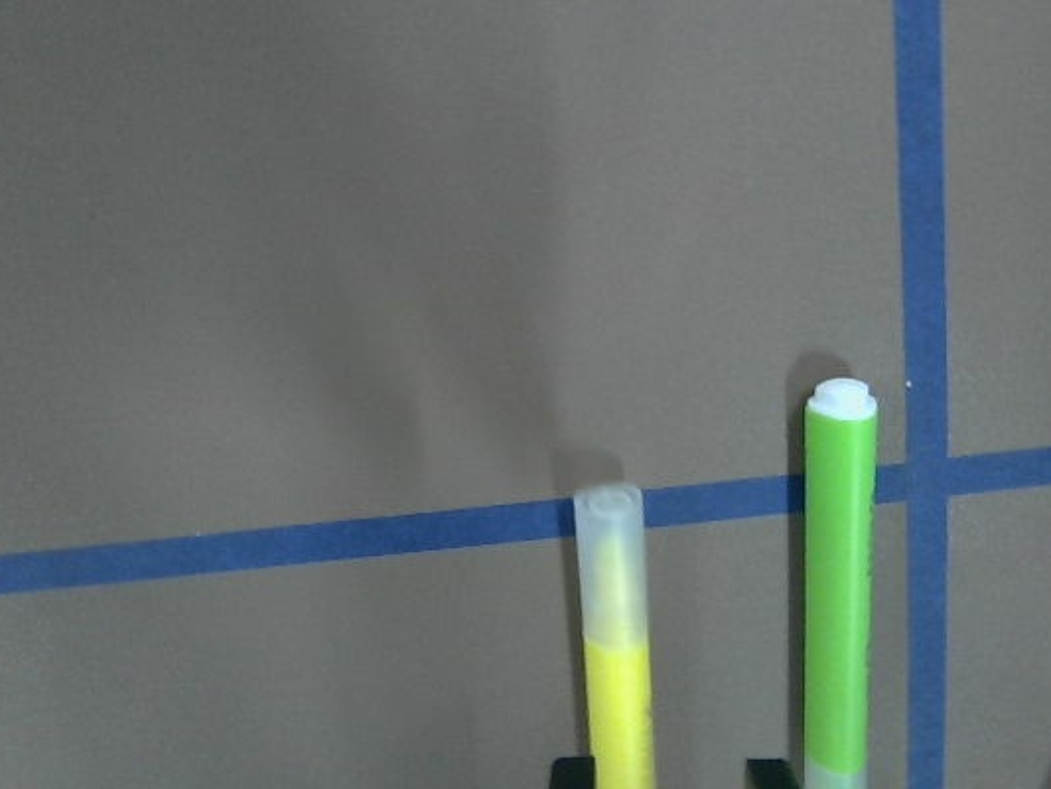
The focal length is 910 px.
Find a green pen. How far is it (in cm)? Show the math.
Position in the image: (839, 413)
Edge pixels: (807, 583), (870, 583)
Size in the image = 870 - 807 = 63 px
Physical size: about 1.5 cm
Distance from the camera = focal length * physical size / size in the image = 910 * 1.5 / 63 = 21.7 cm
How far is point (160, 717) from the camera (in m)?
0.227
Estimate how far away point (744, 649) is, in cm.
23.1
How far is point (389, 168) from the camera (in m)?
0.196
